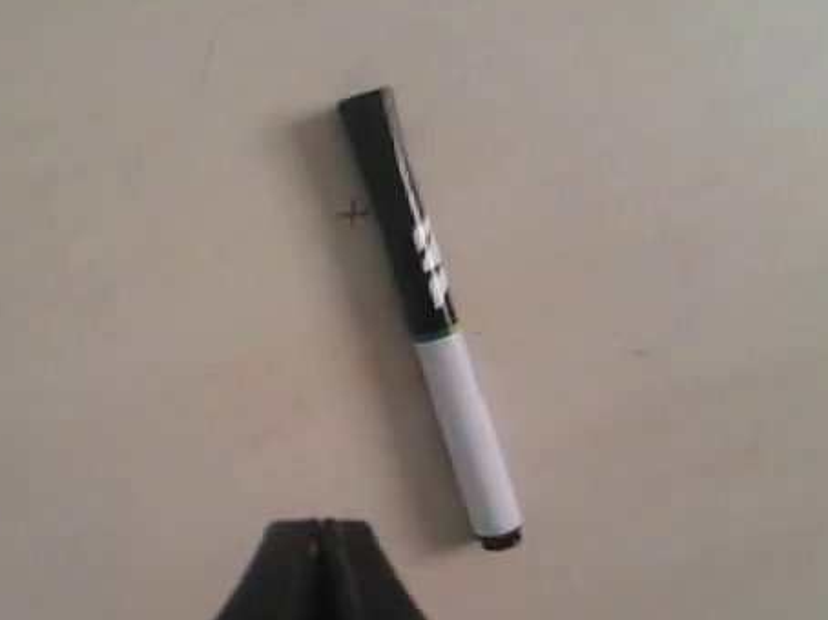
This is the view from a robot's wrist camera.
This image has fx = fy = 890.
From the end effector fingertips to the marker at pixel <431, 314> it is one hundred sixty-seven millimetres.
